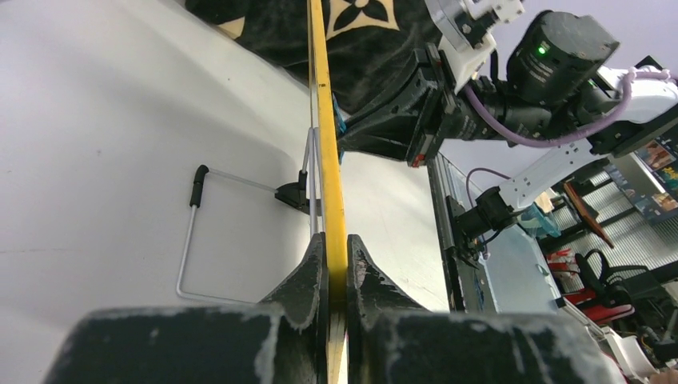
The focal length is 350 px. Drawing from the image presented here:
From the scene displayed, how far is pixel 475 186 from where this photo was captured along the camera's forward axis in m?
1.102

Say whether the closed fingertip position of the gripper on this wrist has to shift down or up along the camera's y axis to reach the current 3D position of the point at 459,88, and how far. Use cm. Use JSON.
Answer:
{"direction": "up", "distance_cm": 10.7}

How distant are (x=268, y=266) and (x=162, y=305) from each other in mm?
119

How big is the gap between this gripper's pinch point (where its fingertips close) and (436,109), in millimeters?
200

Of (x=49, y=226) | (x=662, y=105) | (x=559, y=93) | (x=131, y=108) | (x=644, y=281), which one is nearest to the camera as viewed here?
(x=49, y=226)

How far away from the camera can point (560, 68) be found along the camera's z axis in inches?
10.58

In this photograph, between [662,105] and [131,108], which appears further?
[662,105]

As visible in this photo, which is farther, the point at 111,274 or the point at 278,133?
the point at 278,133

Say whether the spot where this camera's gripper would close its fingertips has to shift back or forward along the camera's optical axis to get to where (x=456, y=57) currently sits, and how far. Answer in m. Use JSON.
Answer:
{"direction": "forward", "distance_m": 0.131}

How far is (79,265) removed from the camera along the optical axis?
26.2cm

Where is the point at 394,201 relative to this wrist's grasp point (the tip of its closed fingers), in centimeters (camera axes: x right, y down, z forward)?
(10.0, -0.4, 52.9)

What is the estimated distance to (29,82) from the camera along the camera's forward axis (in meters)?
0.313

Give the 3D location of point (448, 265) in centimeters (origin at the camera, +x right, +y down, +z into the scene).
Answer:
(20.7, 14.4, 69.1)

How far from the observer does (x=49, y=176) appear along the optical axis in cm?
28.2

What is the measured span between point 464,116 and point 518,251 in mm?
879

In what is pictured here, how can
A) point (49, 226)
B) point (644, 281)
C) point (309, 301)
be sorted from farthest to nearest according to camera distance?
1. point (644, 281)
2. point (49, 226)
3. point (309, 301)

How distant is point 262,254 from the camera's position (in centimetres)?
38.8

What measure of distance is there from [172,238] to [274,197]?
0.150 meters

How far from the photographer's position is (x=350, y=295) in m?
0.080

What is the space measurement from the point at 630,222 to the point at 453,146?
3.675 m

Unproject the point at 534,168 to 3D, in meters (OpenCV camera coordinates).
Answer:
(0.356, -0.047, 0.645)

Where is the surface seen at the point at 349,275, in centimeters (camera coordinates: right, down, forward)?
(0.1, 2.3, 9.5)

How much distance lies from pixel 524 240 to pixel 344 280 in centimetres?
124.0

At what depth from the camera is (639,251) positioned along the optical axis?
339.0 cm

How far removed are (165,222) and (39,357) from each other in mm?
136

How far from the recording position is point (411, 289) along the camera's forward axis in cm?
55.3

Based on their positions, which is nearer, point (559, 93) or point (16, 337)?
point (16, 337)
